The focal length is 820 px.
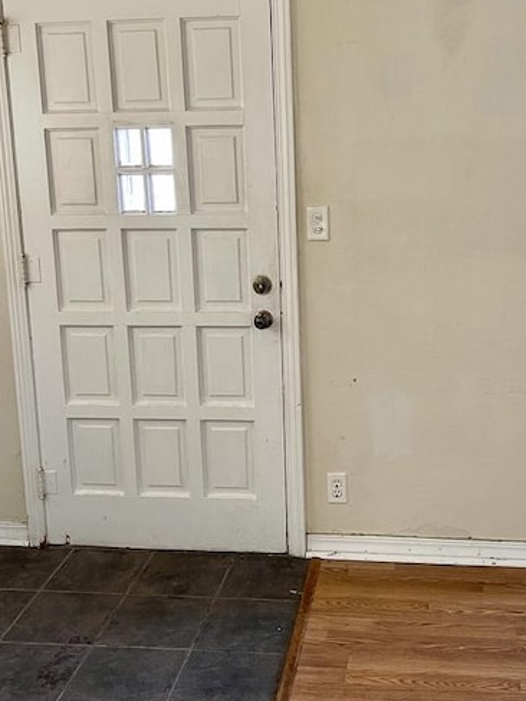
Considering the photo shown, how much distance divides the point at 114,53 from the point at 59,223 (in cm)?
62

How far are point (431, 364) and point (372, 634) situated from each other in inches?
34.8

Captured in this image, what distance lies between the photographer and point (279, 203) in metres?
2.73

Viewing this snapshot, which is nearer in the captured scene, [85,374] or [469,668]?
[469,668]

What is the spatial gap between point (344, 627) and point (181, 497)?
2.61 feet

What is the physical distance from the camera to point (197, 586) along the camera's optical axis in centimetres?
289

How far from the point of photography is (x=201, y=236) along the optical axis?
2825 mm

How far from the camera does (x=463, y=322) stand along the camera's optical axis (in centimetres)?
272

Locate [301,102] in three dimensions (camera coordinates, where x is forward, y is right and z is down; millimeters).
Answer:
(2642, 125, -821)

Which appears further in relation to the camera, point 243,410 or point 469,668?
point 243,410

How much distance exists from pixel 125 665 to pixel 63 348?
3.66 ft

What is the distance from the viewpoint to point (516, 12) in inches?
96.3

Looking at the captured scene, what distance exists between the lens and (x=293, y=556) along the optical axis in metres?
3.02

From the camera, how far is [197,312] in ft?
9.48

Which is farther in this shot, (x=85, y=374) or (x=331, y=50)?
(x=85, y=374)

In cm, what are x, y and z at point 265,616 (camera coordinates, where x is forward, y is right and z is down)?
(268, 1, 85)

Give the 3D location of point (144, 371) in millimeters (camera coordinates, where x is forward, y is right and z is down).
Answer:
(2996, -424, 71)

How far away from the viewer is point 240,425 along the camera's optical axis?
9.74 ft

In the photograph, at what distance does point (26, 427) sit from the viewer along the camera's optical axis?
3112 millimetres

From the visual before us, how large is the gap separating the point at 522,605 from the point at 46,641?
4.93 ft

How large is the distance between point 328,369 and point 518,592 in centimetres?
97
